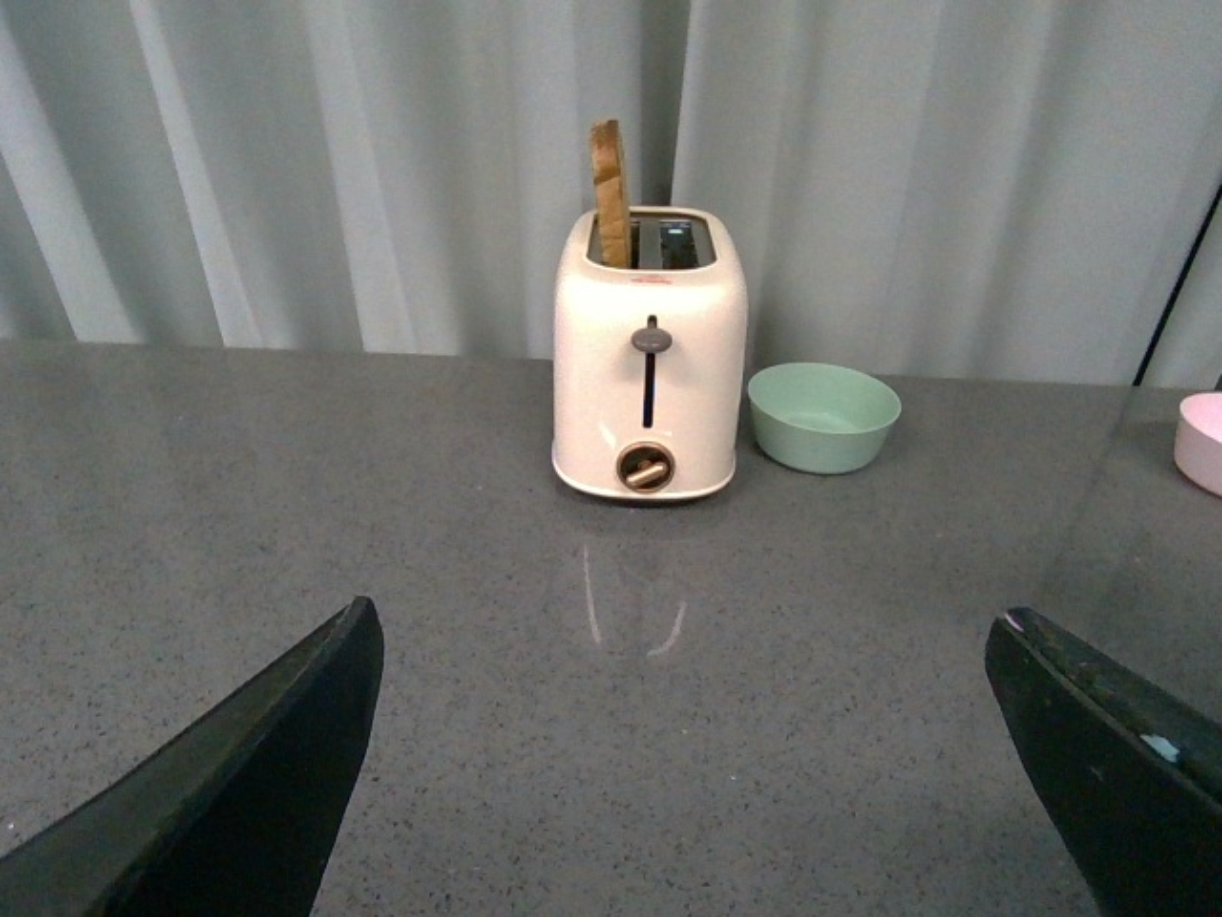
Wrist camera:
From the pink bowl seen at x=1198, y=438, in which camera directions and by how much does the mint-green bowl seen at x=842, y=405 lie? Left/right, up/down, forward/back please. Answer in metres. A rough figure will do.

0.26m left, 0.03m up and 0.07m forward

How do I get the cream toaster seen at x=652, y=335 to the location of the pink bowl seen at x=1198, y=438? Answer in camera directions: left/right, up/down, forward/back. Answer in metres. A rough figure will do.

0.43m right, 0.06m down and 0.13m forward

is the cream toaster seen at x=652, y=335 less than 0.3m across

yes

